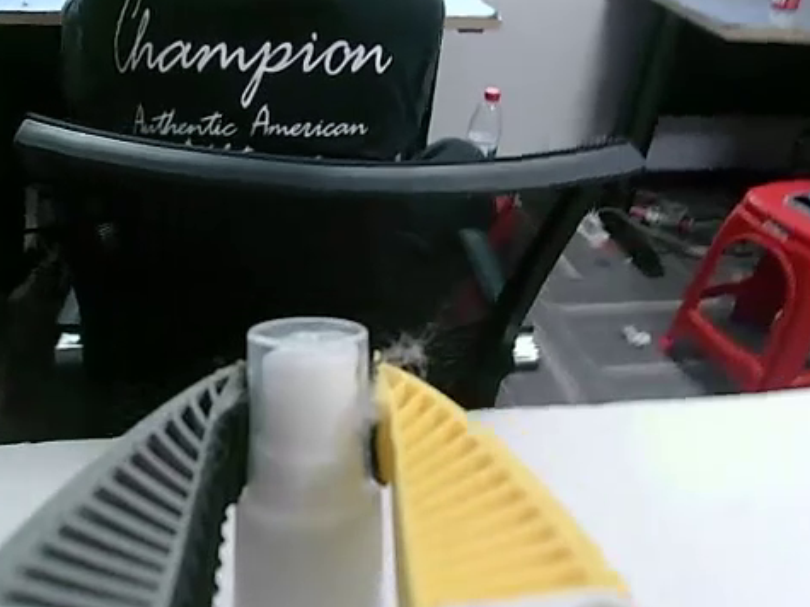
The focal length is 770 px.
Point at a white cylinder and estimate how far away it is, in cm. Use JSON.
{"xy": [309, 544], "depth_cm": 12.5}
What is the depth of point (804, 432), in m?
0.618
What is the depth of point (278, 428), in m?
0.122
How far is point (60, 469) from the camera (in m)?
0.528
